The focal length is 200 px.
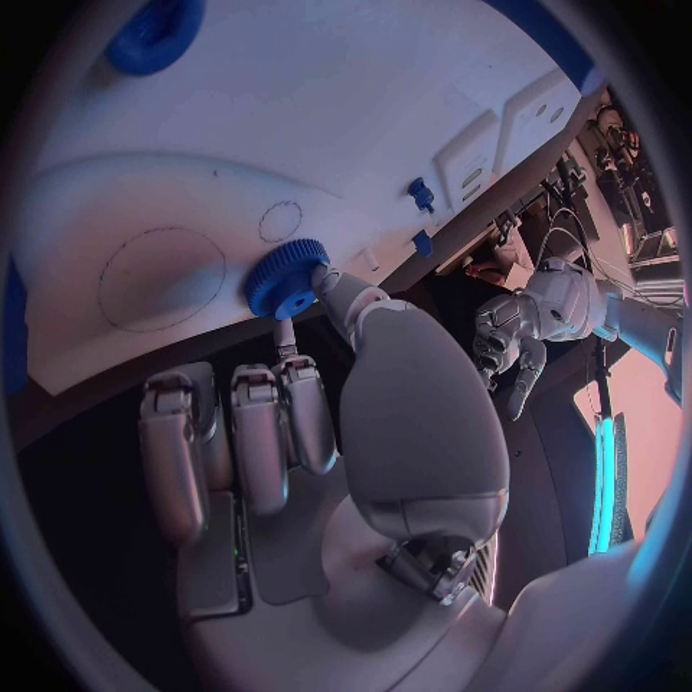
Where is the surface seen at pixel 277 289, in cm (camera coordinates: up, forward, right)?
(2.9, 11.8, -4.1)

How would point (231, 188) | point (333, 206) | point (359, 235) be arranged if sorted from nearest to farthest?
point (231, 188) < point (333, 206) < point (359, 235)

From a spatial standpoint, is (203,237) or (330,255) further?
(330,255)

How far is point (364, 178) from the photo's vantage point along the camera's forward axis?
88mm

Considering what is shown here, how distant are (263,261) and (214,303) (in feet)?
0.12

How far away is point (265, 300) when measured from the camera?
0.12 metres

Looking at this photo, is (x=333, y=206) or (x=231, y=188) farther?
(x=333, y=206)

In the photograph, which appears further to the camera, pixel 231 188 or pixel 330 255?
pixel 330 255

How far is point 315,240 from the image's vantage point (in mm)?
116

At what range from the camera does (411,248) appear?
9.82 inches

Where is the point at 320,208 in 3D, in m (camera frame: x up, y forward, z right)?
(0.059, 0.093, -0.011)

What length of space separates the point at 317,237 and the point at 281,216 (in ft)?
0.12

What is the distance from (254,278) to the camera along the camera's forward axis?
10.5 centimetres

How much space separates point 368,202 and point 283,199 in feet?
0.20

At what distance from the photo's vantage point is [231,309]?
0.12 m

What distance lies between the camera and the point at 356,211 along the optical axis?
11.2 centimetres

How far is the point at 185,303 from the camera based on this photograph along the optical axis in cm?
8.4

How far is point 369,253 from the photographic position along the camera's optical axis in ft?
0.55

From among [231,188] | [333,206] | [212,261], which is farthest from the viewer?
[333,206]

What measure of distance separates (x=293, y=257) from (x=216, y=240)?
0.04m

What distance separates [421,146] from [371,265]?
0.10m

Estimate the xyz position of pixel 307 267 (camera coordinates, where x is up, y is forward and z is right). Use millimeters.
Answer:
(41, 119, -21)
